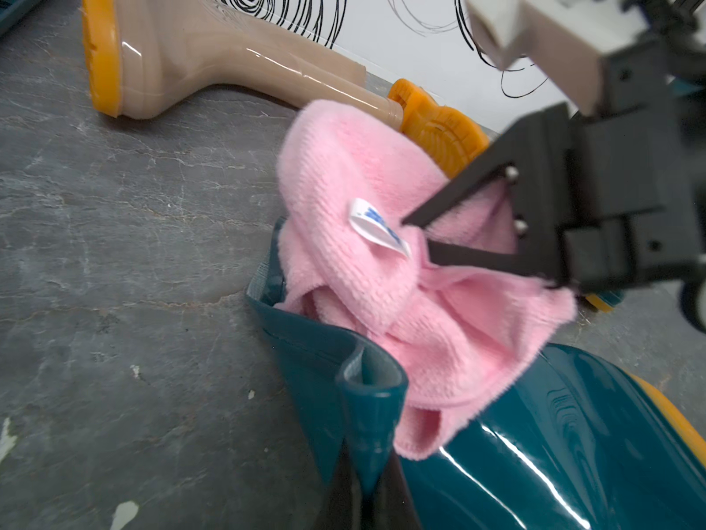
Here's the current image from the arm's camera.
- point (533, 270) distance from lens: 11.4 centimeters
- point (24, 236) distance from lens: 15.2 centimeters
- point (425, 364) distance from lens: 12.3 centimeters
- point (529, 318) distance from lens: 12.0 centimeters
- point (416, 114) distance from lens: 35.6 centimeters
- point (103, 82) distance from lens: 17.6 centimeters
